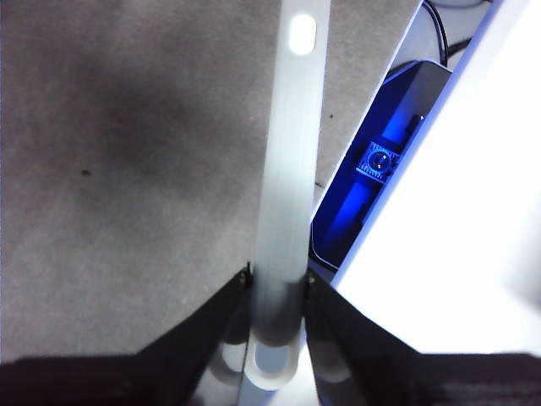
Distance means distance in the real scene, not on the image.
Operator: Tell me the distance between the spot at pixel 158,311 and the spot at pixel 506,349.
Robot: 25.2 cm.
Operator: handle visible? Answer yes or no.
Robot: Yes.
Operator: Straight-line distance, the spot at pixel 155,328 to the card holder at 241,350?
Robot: No card holder in this image.
